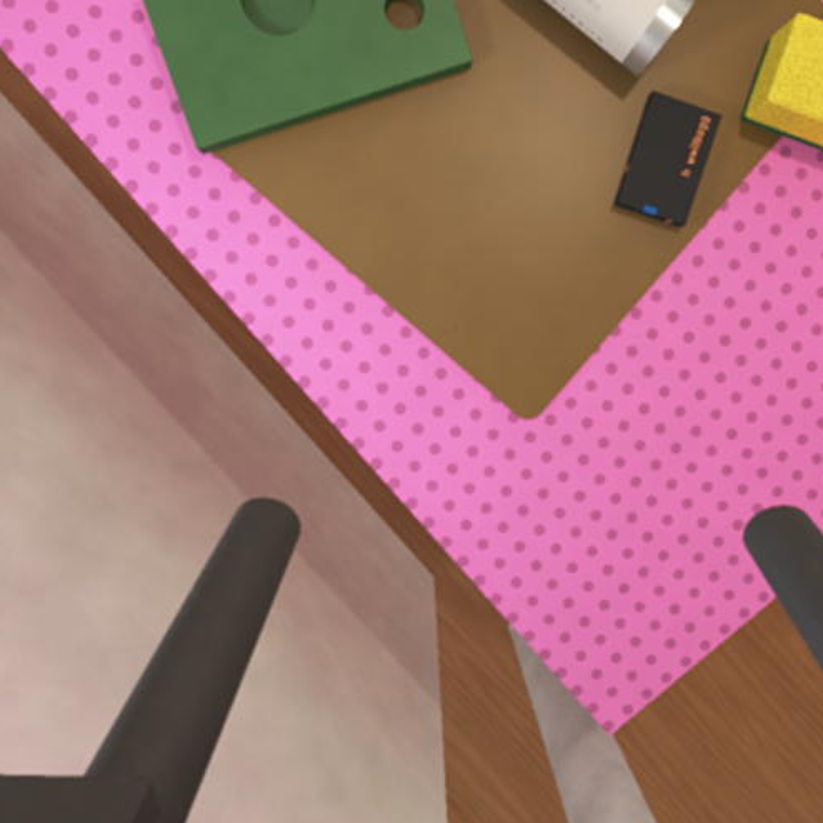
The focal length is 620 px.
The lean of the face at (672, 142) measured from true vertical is 90°.
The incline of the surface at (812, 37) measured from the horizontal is 0°.
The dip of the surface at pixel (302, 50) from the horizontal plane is 0°.
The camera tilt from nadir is 7°.
